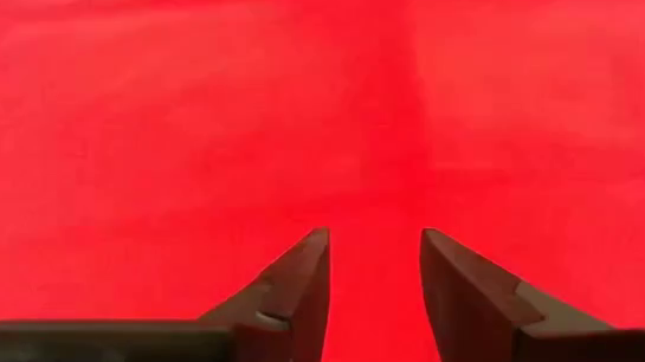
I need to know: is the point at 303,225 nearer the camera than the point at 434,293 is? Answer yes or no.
no
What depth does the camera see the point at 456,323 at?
81 millimeters
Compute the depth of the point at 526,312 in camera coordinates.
61 millimeters
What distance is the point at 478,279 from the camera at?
74 millimeters
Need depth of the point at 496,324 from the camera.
64 millimeters
